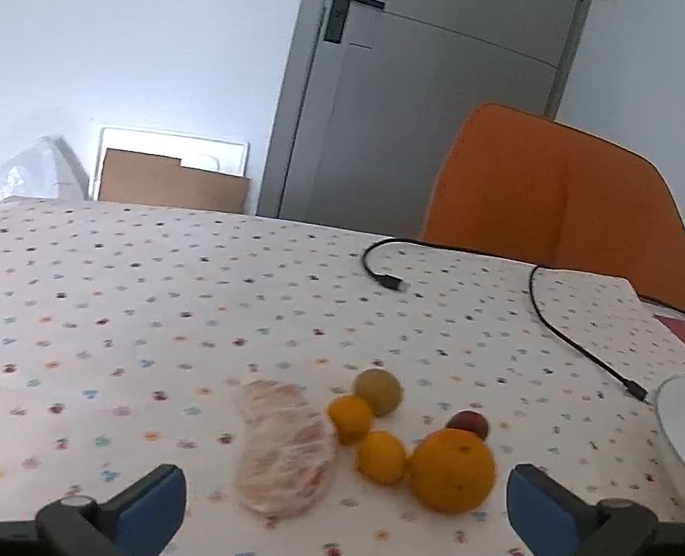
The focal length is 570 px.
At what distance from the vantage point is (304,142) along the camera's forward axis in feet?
5.410

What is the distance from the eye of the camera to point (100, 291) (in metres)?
0.356

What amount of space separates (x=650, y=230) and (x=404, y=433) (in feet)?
2.226

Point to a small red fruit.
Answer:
(469, 424)

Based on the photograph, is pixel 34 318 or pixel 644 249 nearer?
pixel 34 318

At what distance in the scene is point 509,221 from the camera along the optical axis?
0.751 m

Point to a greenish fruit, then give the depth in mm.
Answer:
(380, 391), 299 mm

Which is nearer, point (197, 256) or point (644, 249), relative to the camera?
point (197, 256)

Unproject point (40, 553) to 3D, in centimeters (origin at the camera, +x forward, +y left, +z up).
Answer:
(7.8, 5.2, -4.5)

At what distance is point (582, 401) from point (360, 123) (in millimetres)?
1401

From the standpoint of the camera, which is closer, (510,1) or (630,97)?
(630,97)

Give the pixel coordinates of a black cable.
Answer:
[565, 339]

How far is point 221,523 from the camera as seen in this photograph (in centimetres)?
21.4

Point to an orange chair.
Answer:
(560, 196)

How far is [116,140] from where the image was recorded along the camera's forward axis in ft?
5.088

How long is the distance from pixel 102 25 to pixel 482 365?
1.529 meters

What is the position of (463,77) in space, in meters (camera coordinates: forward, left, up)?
(1.626, -0.362, 0.618)

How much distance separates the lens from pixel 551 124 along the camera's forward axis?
799 mm

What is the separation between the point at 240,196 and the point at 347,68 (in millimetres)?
486

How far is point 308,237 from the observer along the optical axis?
517 mm

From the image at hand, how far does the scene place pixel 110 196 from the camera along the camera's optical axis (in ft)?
5.098
